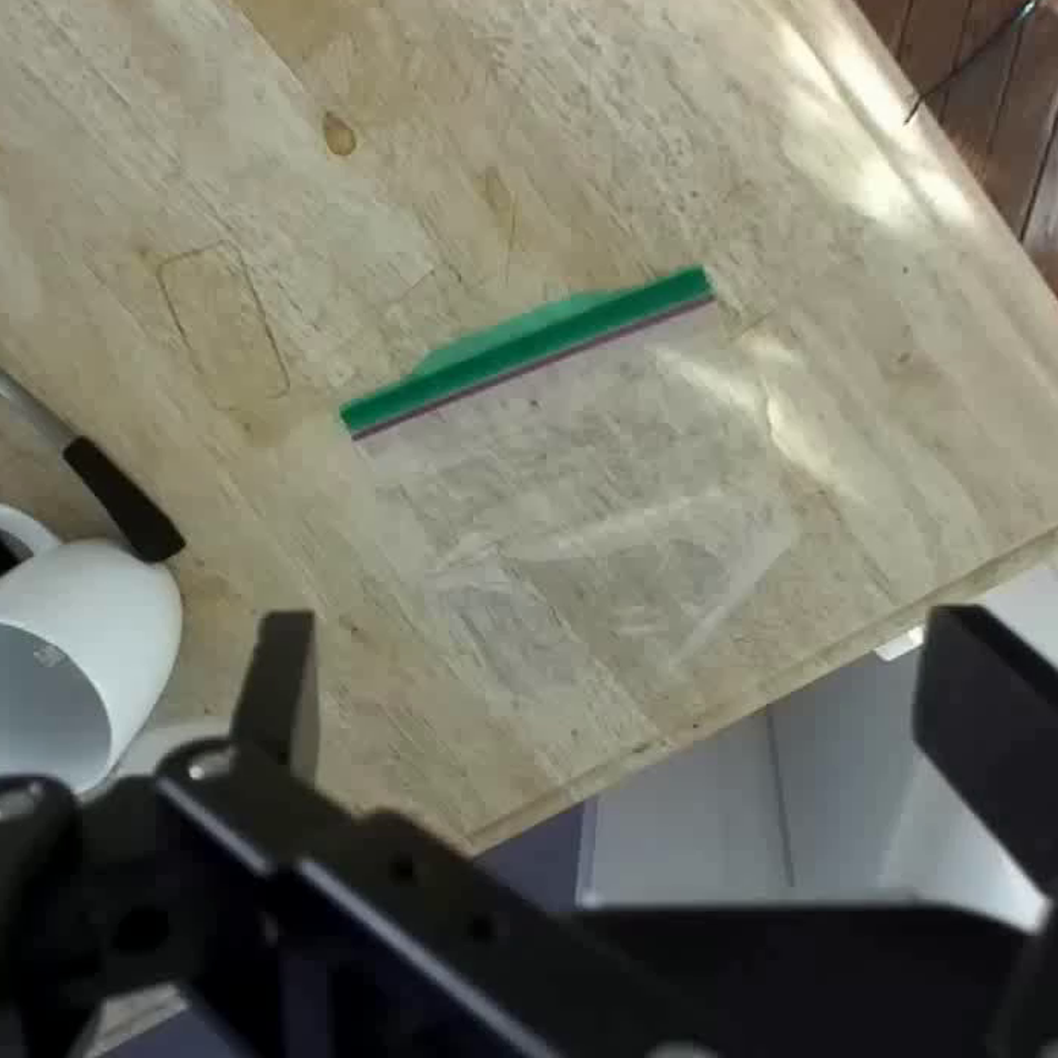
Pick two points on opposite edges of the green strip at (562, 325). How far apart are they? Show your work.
Actual size: about 16.7 cm
Endpoints: (339, 415), (702, 270)
Size in the image = sqrt((702 - 339)^2 + (415 - 270)^2) = 391 px
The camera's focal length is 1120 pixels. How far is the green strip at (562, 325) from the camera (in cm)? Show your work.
Depth = focal length * actual size / size in the image = 1120 * 16.7 / 391 = 47.8 cm
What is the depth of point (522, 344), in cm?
47.4
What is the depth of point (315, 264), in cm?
47.8
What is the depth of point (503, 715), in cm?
56.0
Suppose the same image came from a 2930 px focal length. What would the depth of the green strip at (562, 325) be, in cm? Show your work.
Depth = focal length * actual size / size in the image = 2930 * 16.7 / 391 = 125.1 cm
